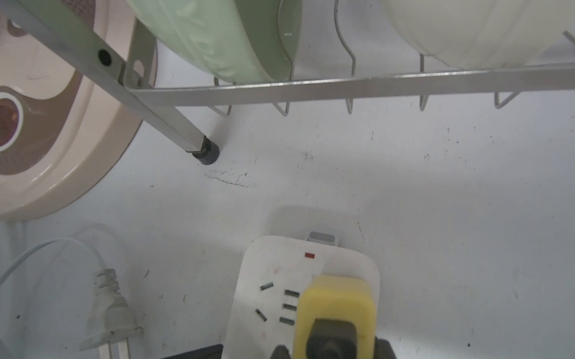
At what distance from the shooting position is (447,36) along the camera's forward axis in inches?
3.53

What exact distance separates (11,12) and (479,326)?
0.230m

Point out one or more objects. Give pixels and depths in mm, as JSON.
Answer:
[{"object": "power strip", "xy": [272, 278], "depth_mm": 145}, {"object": "yellow plug adapter", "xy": [336, 302], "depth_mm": 80}]

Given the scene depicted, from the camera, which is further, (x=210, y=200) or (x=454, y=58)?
(x=210, y=200)

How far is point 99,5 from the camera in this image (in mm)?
219

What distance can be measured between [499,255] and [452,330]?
0.047 metres

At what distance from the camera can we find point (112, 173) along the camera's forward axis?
0.201 m

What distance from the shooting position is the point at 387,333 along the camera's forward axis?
0.141 meters

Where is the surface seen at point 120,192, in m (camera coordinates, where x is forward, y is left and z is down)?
(0.197, 0.120, 0.009)

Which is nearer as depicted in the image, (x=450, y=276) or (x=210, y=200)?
(x=450, y=276)

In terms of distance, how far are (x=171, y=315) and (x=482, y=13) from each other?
204 mm

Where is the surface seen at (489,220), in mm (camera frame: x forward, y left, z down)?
(145, -115, 22)

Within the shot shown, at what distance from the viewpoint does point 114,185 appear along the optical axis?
0.199 metres

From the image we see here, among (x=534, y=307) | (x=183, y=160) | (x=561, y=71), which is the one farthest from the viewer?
(x=183, y=160)

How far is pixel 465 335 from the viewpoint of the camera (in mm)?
133

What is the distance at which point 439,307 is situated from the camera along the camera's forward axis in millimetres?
139

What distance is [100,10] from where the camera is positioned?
218mm

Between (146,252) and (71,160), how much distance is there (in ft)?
0.279
